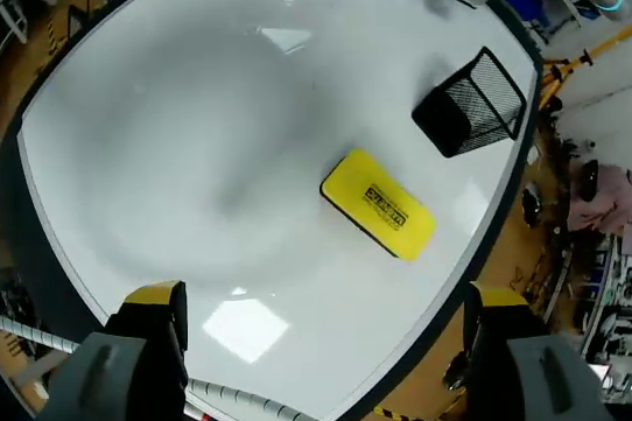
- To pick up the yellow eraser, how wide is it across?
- ~5.0 centimetres.
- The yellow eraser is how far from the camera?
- ~20.2 centimetres.
